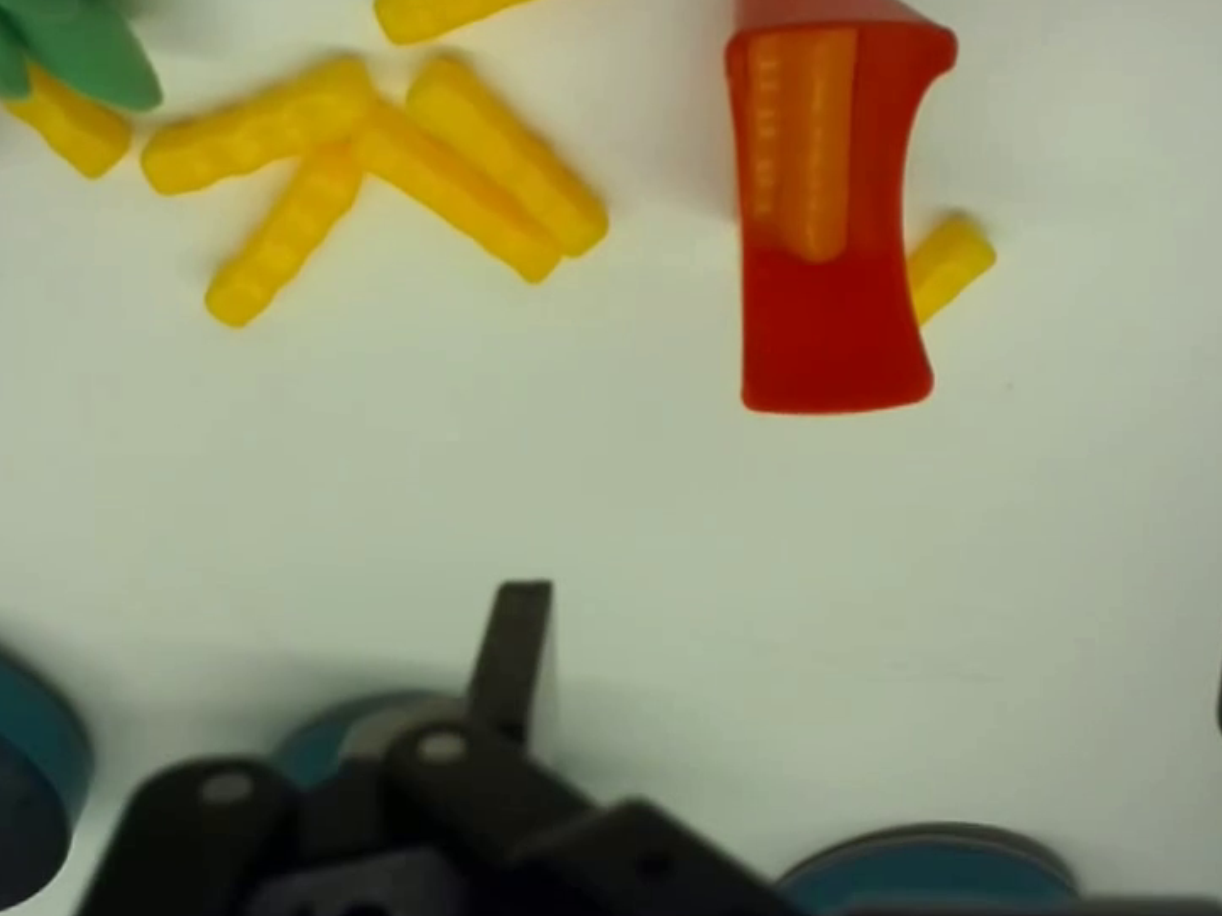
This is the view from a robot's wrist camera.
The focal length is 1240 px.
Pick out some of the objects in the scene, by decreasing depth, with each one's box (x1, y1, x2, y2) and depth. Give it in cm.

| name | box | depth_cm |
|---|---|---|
| yellow toy french fry | [908, 215, 997, 324] | 28.9 |
| yellow toy french fry | [206, 147, 363, 328] | 27.4 |
| yellow toy french fry | [352, 105, 561, 284] | 26.7 |
| yellow toy french fry | [3, 64, 134, 179] | 26.4 |
| yellow toy french fry | [406, 56, 608, 257] | 26.3 |
| yellow toy french fry | [140, 56, 379, 196] | 26.2 |
| yellow toy french fry | [774, 29, 859, 262] | 21.3 |
| yellow toy french fry | [744, 34, 788, 228] | 21.1 |

